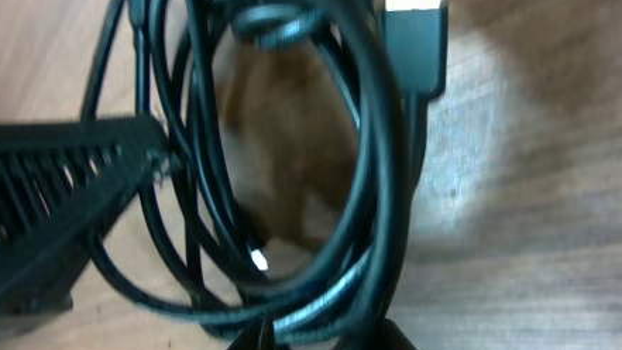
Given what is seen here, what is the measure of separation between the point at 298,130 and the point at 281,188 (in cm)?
2.7

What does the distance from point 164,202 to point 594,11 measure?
22.8cm

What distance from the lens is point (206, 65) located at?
0.172 meters

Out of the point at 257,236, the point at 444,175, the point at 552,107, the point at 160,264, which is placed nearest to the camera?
the point at 552,107

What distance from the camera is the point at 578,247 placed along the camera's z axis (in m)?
0.116

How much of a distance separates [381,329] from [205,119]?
0.121 meters

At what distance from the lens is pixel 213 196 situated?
0.185 metres

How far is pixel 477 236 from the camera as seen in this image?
0.136 metres

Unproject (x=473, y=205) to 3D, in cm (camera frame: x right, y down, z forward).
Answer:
(4.9, 0.9, 13.5)

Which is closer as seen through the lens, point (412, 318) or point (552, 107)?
point (552, 107)

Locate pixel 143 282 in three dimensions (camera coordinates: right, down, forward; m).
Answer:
(-0.110, 0.071, 0.303)

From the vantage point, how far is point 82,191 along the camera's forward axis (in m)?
0.158

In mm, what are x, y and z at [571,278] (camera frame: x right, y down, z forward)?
(69, 27, 119)

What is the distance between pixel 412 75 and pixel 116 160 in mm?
114

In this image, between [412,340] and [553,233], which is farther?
[412,340]

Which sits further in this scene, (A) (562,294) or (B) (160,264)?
(B) (160,264)

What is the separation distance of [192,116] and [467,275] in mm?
117

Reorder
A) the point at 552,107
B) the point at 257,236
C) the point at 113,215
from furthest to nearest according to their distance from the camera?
the point at 257,236 → the point at 113,215 → the point at 552,107

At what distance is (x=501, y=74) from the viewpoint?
125 millimetres

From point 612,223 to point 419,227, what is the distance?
0.182 feet

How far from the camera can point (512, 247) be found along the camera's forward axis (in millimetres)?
129

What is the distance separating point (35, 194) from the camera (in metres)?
0.152

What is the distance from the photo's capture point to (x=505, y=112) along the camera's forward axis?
0.411ft
